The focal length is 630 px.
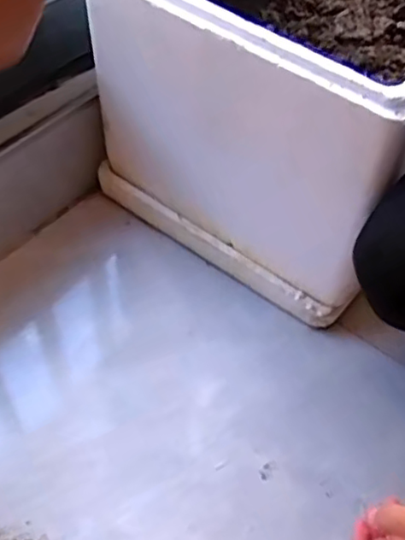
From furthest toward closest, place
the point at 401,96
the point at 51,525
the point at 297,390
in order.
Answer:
1. the point at 297,390
2. the point at 51,525
3. the point at 401,96

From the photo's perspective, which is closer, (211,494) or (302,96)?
(302,96)

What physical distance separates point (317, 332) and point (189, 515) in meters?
0.233

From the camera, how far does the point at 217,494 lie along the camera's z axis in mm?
580

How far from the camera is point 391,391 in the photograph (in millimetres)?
645

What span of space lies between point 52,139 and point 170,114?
13.8cm

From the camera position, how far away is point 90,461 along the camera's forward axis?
0.595 metres

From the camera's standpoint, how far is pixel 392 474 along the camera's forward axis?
23.11 inches

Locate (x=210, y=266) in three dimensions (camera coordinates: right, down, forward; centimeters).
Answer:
(1.1, -0.4, 74.2)

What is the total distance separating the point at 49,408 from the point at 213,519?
0.632 feet

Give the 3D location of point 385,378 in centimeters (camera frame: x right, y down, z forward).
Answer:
(19.5, 11.5, 65.3)

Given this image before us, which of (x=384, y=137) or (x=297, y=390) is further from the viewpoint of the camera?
(x=297, y=390)

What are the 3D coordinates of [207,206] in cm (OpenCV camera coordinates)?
(0.6, -7.1, 70.2)

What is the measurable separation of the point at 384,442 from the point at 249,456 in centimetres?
13.5

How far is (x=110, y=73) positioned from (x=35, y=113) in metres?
0.098

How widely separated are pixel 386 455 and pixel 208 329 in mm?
225

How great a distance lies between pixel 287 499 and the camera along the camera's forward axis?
0.578 metres

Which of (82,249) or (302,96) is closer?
(302,96)

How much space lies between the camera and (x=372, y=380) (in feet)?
2.143

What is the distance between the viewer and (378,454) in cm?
60.2

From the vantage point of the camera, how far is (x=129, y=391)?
2.097ft

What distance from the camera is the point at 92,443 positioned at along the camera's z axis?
60.4 centimetres

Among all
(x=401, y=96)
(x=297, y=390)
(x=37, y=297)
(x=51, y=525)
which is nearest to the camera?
(x=401, y=96)
